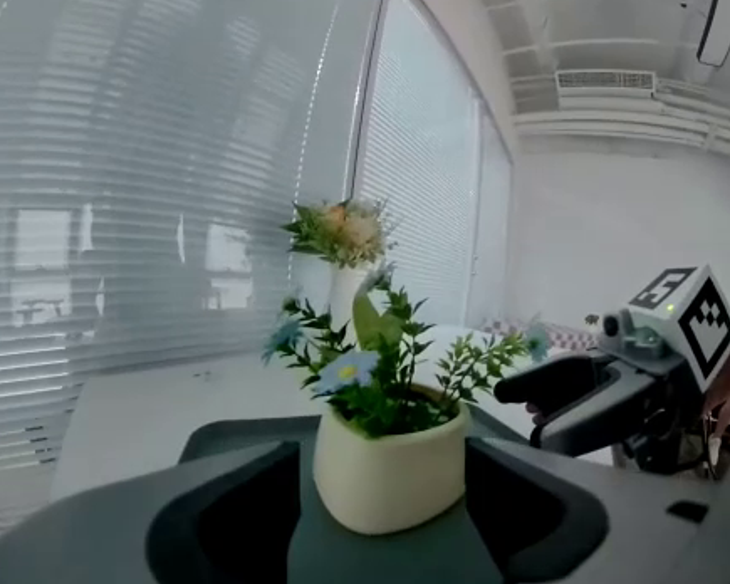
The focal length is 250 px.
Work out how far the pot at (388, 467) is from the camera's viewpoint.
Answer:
132 mm.
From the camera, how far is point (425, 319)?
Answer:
1140 mm.
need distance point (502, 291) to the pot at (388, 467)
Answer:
2617 mm.
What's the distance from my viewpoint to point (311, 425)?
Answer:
259 mm.
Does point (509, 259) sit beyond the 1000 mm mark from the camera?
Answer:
Yes.
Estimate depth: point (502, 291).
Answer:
2350 mm.
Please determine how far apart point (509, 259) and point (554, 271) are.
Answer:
475 mm.
